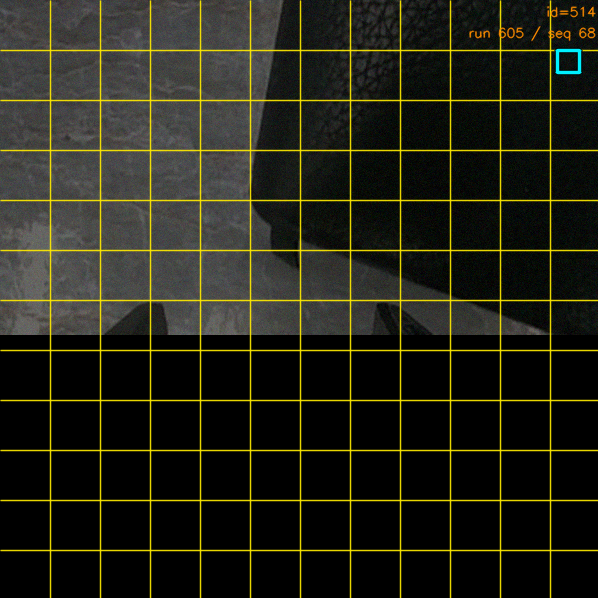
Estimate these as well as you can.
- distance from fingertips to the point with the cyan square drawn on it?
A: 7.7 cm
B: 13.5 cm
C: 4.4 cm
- A
